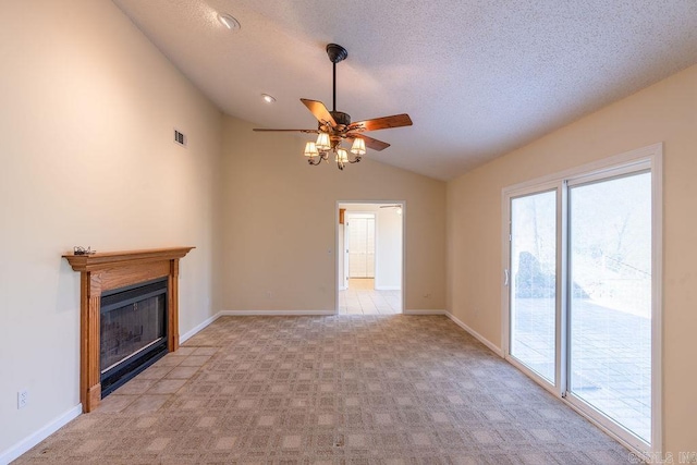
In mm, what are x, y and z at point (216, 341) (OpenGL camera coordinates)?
(-1819, -1497, -4340)

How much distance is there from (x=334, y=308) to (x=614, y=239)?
4313 millimetres

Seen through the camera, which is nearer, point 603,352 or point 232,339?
point 603,352

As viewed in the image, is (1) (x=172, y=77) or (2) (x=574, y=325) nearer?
(2) (x=574, y=325)

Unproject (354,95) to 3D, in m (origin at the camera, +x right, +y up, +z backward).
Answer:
(0.06, 1.45, -3.33)

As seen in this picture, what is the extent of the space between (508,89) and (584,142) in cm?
76

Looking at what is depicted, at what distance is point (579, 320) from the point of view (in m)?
2.74

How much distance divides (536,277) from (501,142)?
1.51m

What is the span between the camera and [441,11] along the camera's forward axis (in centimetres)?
187

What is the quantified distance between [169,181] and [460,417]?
4.10 meters

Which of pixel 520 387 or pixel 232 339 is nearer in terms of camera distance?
pixel 520 387

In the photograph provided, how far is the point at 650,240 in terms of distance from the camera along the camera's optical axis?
206cm

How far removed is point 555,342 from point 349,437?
2.09m

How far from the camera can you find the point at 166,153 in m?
3.94

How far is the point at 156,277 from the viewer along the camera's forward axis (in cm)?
365

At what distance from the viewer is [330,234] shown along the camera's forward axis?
19.0 feet

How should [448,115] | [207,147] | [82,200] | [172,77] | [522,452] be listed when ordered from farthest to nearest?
[207,147], [172,77], [448,115], [82,200], [522,452]

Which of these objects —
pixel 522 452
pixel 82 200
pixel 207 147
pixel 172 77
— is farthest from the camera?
pixel 207 147

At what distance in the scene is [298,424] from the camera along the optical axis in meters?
2.44

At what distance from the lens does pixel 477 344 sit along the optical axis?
427 cm

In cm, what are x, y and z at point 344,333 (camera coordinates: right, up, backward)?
(-6, -151, -471)

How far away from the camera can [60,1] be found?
93.7 inches

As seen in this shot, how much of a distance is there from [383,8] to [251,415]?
10.2 ft
